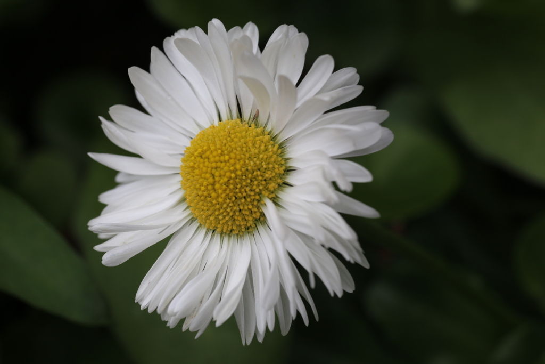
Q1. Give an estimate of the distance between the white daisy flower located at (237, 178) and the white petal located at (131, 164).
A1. 10mm.

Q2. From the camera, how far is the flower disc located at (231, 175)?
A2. 52mm.

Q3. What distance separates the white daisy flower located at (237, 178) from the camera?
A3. 52mm.

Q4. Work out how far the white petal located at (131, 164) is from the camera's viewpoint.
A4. 56mm.

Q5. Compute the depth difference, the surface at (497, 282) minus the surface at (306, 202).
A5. 32mm.

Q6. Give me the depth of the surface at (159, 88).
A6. 55mm.

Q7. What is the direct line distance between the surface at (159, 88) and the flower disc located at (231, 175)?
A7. 10mm.

